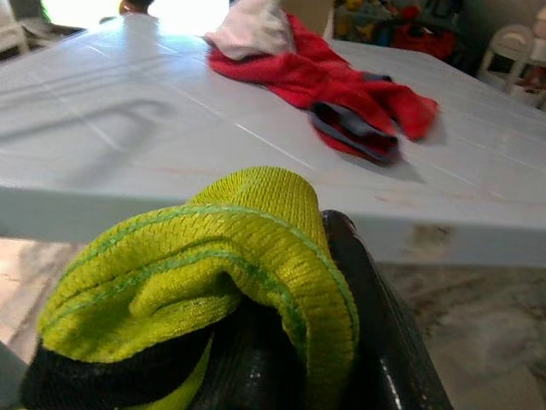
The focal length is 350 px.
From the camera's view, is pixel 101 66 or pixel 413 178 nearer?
pixel 413 178

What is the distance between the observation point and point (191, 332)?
57mm

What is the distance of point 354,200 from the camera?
246 mm

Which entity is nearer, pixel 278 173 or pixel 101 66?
pixel 278 173

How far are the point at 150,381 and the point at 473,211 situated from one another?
0.265 meters

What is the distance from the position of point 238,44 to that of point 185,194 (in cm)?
30.5

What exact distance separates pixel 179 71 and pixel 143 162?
0.852 ft

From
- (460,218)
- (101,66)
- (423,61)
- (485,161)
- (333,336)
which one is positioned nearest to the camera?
(333,336)

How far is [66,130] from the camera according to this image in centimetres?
27.1

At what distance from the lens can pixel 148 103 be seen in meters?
0.344

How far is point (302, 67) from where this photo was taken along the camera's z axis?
1.346 ft

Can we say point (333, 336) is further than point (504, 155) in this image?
No

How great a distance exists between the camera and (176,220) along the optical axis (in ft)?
0.185

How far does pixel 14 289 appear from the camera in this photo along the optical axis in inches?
41.27

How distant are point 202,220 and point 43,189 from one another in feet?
0.636

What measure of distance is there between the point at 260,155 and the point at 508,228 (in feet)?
0.639

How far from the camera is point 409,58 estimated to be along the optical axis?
0.828 metres

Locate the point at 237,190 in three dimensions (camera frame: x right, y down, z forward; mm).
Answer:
(-8, -2, 74)

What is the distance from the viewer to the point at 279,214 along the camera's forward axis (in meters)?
0.062

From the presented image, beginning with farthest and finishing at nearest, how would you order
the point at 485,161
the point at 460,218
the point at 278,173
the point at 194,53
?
the point at 194,53 > the point at 485,161 > the point at 460,218 > the point at 278,173

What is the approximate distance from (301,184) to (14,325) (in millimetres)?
1185

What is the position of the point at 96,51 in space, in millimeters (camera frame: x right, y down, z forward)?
(-251, -213, 486)

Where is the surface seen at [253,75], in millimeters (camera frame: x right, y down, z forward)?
(-25, -163, 445)
